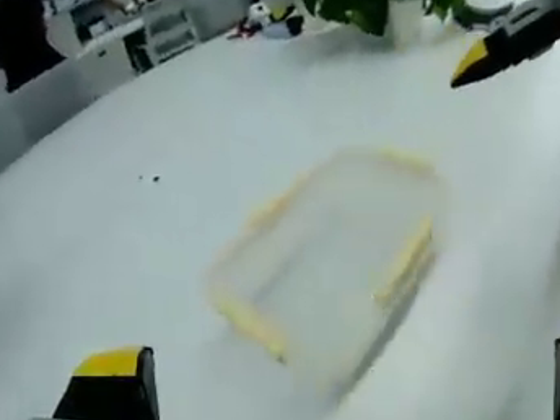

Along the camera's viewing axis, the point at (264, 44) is 33.9 inches out.
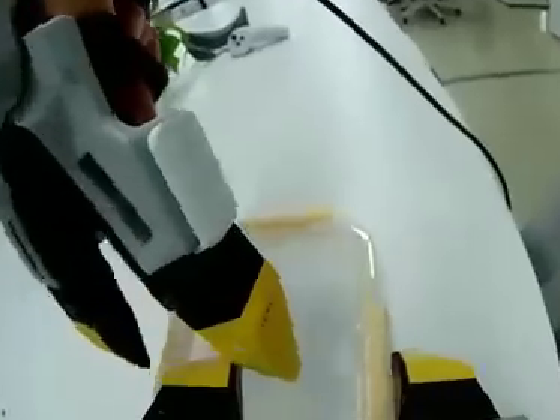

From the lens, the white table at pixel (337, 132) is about 13.5 inches away.
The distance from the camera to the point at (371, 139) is 12.5 inches.
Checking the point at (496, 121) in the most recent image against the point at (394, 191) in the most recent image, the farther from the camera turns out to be the point at (496, 121) in the most recent image.
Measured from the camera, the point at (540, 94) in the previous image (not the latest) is 16.8 inches away.
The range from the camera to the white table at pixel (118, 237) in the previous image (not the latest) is 15.7 inches.
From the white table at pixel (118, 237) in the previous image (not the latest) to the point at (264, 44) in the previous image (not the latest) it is 26.8 inches.
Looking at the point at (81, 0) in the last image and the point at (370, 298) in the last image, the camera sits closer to the point at (81, 0) in the last image.
